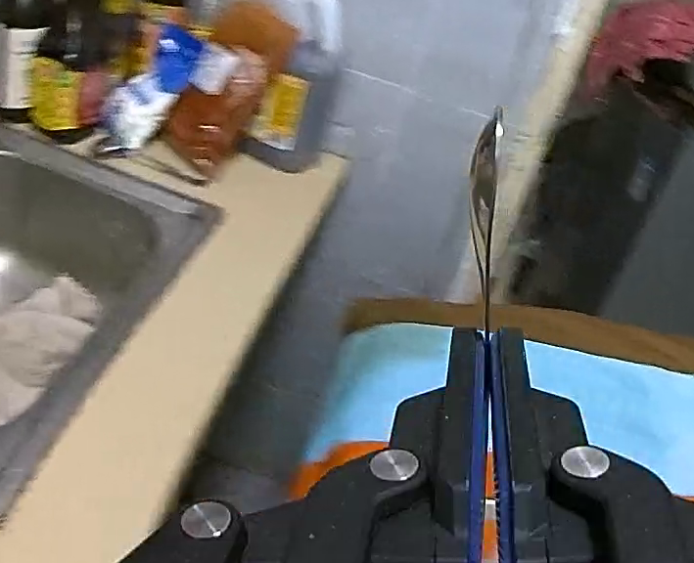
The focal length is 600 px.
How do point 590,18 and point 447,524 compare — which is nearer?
point 447,524

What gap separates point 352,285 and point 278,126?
30.7 cm

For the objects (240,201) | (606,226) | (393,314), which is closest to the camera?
(393,314)

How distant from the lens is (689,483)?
445mm

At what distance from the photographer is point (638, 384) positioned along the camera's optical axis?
1.732 feet

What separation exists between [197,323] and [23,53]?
408mm

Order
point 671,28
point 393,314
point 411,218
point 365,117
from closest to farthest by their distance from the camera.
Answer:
point 393,314 < point 365,117 < point 411,218 < point 671,28

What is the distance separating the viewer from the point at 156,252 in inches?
22.67

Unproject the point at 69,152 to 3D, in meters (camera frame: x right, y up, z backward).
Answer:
(-0.334, 0.136, -0.651)

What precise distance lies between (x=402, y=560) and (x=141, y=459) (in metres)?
0.348

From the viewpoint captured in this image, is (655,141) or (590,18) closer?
(590,18)

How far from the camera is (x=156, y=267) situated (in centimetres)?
53.6

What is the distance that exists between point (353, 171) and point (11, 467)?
2.033ft

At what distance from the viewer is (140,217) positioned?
609 mm

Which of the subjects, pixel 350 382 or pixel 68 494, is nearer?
pixel 68 494

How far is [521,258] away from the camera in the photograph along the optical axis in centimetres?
188.0

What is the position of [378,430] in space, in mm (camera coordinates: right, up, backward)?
(20, -111, -440)

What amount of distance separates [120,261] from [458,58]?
483mm

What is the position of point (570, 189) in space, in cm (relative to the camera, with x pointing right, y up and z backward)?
(65.6, 26.8, -168.0)

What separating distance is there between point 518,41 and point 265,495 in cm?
97.9

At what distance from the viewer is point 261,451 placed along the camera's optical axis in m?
1.182

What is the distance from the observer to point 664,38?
58.79 inches

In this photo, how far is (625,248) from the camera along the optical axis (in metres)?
1.228
